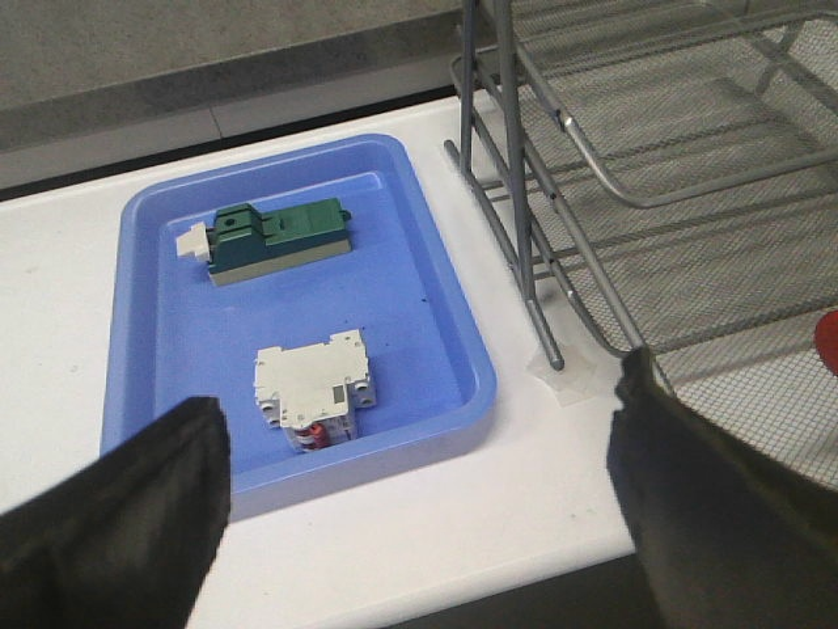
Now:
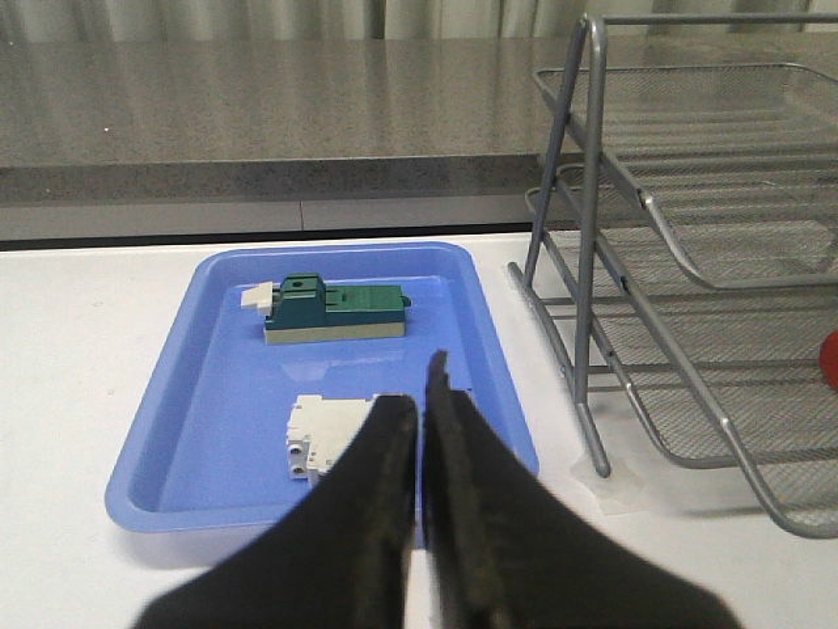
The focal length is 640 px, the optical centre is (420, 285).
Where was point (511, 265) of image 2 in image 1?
[447, 144]
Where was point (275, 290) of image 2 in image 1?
[209, 230]
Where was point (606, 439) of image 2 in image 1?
[558, 328]
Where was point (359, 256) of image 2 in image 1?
[287, 166]
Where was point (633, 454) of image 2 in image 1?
[583, 338]
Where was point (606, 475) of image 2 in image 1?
[560, 367]
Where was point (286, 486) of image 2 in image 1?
[266, 440]
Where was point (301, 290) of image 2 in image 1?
[236, 228]
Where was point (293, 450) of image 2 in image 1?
[265, 408]
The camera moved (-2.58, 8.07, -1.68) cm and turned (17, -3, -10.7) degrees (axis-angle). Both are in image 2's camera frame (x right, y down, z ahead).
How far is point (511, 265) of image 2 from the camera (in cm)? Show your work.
Same point in image 1: (447, 144)
Lens distortion: small
Corrected for the turn = (447, 144) rotated by (-17, 3, 10.7) degrees = (488, 345)
Disparity in y = 345 - 265 = 80 px
Pixels from centre = 345 - 285 = 60 px
Depth = (focal length · move down - pixels from centre · move ahead) / disparity = (640 · 8.07 - 60 · (-1.68)) / 80 = (5164.8 - (-100.8)) / 80 = 5265.6 / 80 = 65.8 cm
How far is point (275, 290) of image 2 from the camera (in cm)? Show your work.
Same point in image 1: (209, 230)
Lens distortion: small
Corrected for the turn = (209, 230) rotated by (-17, 3, 10.7) degrees = (240, 385)
Disparity in y = 385 - 290 = 95 px
Pixels from centre = 385 - 285 = 100 px
Depth = (focal length · move down - pixels from centre · move ahead) / disparity = (640 · 8.07 - 100 · (-1.68)) / 95 = (5164.8 - (-168)) / 95 = 5332.8 / 95 = 56.1 cm
